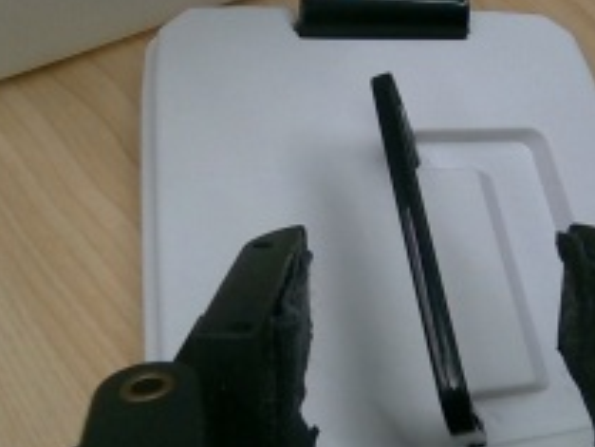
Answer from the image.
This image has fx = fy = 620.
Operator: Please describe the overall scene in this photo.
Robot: A pale grey or white plastic object with rounded corners rests on a light wooden surface. A thin black object is seen above it, and the dark jaws of a gripper reach in from the lower part and right edge of the view.
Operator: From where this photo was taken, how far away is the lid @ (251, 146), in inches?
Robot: It's 8.4 inches away.
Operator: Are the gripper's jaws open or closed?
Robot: Open.
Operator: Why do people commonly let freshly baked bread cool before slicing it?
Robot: Cooling allows the inside to set, so the bread slices cleanly without becoming gummy.
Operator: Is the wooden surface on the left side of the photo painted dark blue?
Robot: No, the wooden surface is a light brown with a visible grain.
